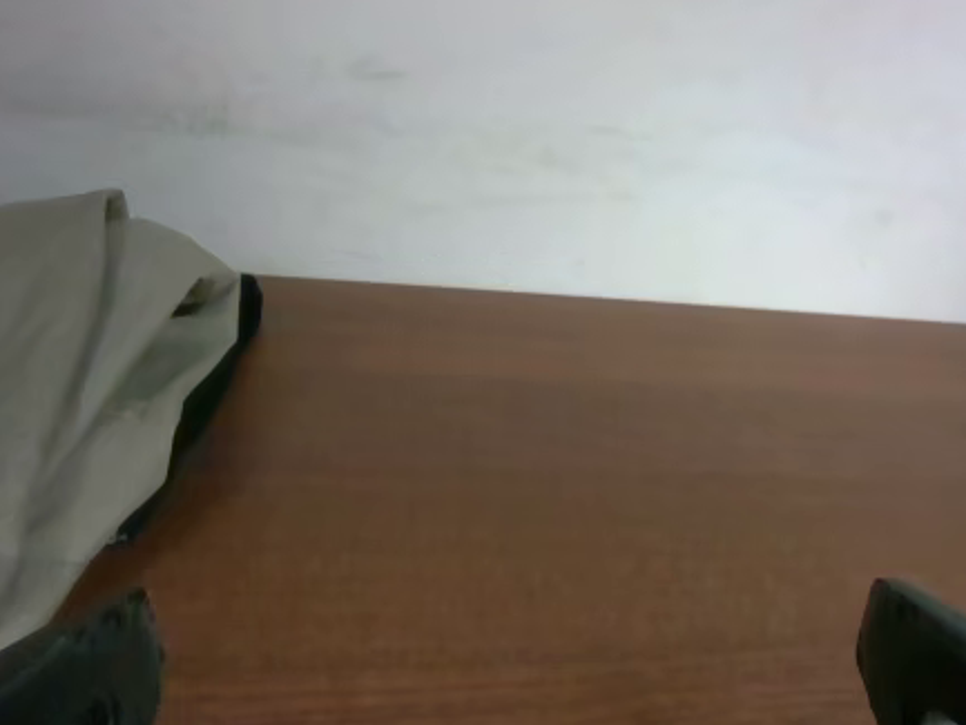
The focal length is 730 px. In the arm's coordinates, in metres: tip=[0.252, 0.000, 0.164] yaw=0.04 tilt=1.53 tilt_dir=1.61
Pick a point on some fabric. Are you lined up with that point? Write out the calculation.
Fabric: pixel (18, 326)
Going straight down, the gripper lands: below the picture
Gap right in the picture ≈ -0.215 m
Gap up in the picture ≈ 0.226 m
Picture right, in the arm's axes = (cos(yaw), sin(yaw)) = (cos(0.04), sin(0.04)) = (0.999, 0.040)
Picture up, in the arm's axes = (-sin(yaw), cos(yaw)) = (-0.040, 0.999)
Move = gap right * picture right + gap up * picture up = -0.215 * (0.999, 0.040) + 0.226 * (-0.040, 0.999) = (-0.224, 0.217) m
Target = tip + move = (0.252, 0.000) + (-0.224, 0.217) = (0.028, 0.217) m
Distance to move = sqrt((-0.224)^2 + 0.217^2) = 0.312 m
Lined up (within 0.02 m)? 0.312 >= 0.02, so no
